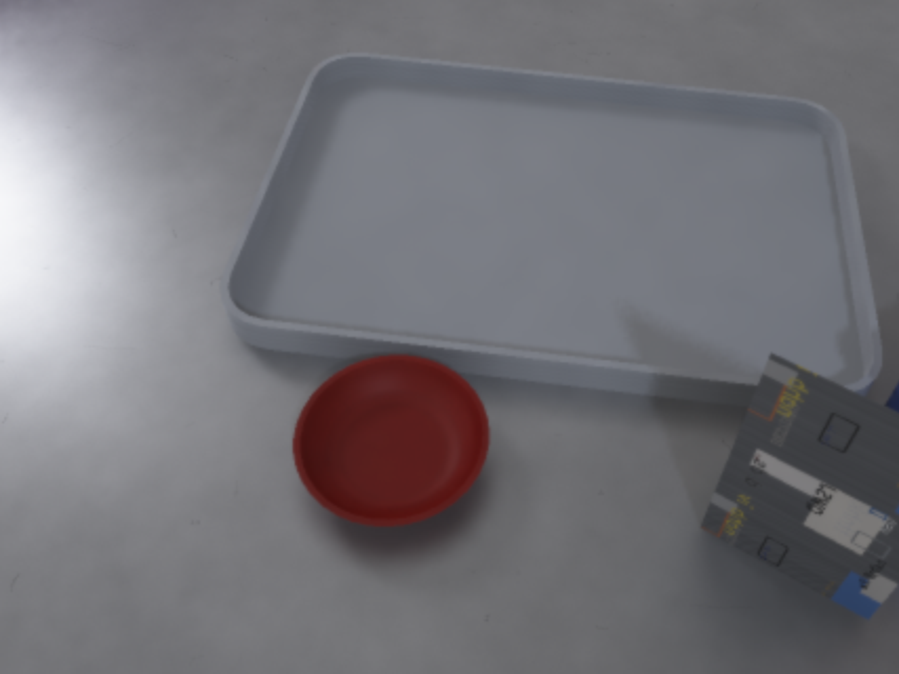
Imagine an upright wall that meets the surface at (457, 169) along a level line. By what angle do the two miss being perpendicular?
0 degrees
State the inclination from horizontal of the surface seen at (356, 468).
0 degrees
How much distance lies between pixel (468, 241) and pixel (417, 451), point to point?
0.13 metres
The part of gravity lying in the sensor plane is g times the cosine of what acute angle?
53 degrees
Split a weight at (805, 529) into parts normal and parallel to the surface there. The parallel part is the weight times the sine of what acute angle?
90 degrees
